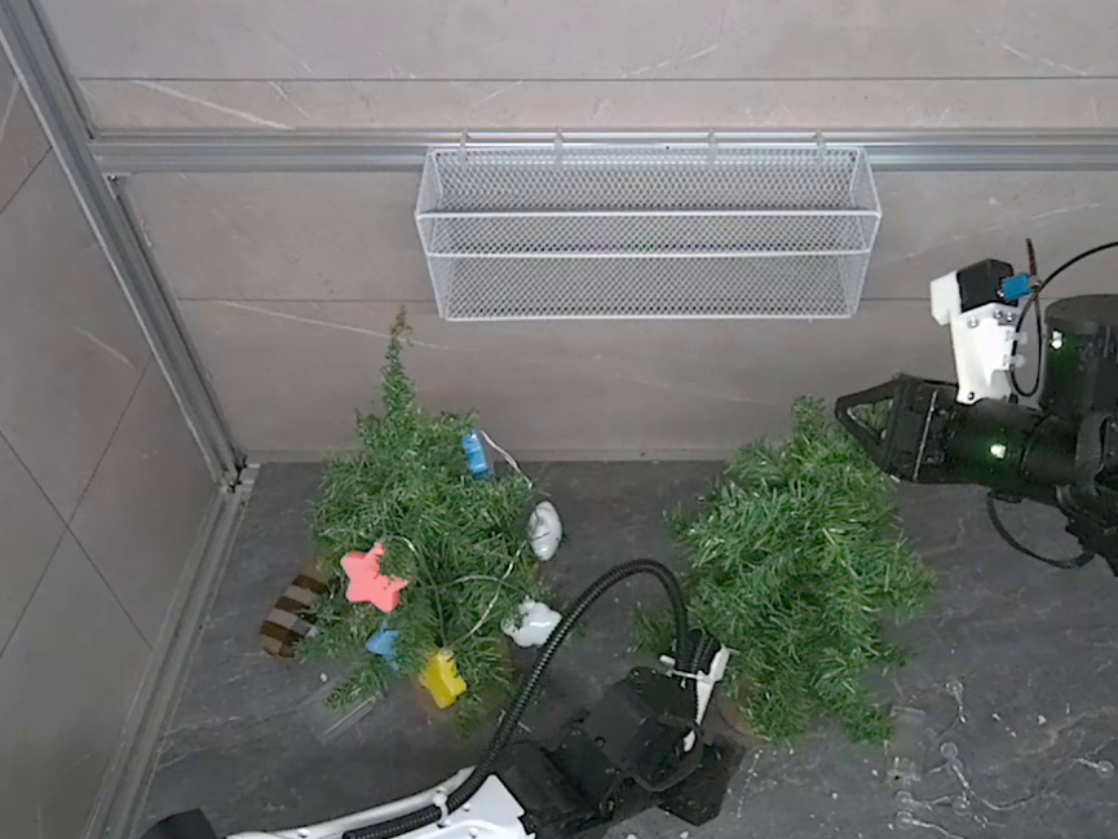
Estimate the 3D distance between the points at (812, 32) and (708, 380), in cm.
41.1
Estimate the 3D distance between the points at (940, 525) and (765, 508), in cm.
52.7
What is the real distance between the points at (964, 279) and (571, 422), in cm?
65.0
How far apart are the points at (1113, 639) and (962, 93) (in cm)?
60.6
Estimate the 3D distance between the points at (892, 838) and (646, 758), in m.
0.382
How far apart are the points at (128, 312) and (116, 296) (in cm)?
2.5
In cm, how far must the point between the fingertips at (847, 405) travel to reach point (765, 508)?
9.9
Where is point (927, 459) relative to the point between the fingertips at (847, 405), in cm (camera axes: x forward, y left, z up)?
-9.0, -3.2, -4.8
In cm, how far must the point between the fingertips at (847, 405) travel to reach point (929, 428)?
10.7
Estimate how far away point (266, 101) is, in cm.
91.3
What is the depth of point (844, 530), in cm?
76.6
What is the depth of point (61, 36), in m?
0.865
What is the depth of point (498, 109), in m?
0.915
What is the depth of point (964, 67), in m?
0.889
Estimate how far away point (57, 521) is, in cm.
92.4
